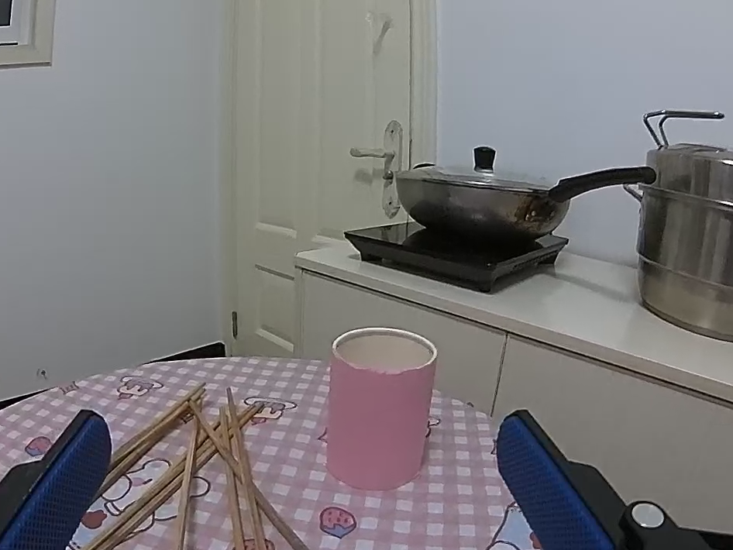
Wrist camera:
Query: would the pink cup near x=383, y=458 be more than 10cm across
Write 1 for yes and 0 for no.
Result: 0
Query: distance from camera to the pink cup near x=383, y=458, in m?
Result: 0.334m.
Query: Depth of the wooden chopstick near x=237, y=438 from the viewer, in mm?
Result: It's 404mm away.
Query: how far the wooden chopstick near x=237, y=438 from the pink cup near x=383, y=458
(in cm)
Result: It comes to 13.7cm.
